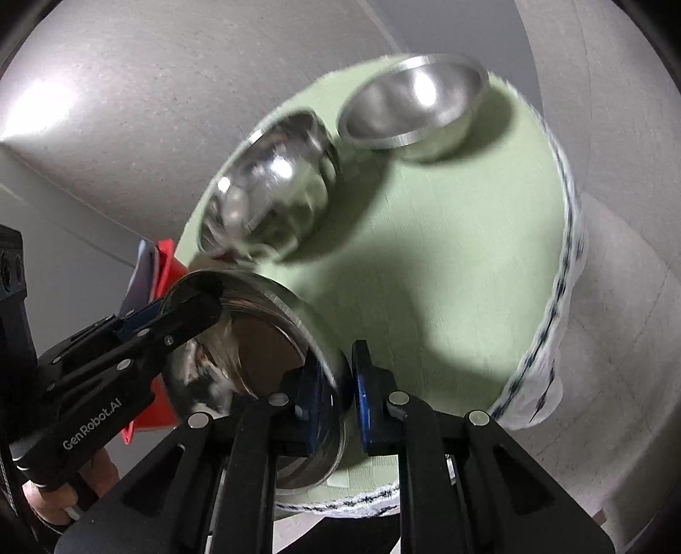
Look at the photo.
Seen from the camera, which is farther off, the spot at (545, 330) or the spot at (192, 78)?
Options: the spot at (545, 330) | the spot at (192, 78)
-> the spot at (192, 78)
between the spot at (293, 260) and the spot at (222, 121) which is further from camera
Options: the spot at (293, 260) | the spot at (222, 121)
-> the spot at (222, 121)
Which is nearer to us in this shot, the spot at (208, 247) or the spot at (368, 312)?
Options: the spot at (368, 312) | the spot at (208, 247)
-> the spot at (368, 312)
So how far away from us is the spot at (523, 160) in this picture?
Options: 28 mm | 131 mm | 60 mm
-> 131 mm
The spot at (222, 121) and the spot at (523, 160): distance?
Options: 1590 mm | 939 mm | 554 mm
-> 1590 mm
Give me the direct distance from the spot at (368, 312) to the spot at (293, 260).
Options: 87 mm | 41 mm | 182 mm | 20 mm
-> 87 mm
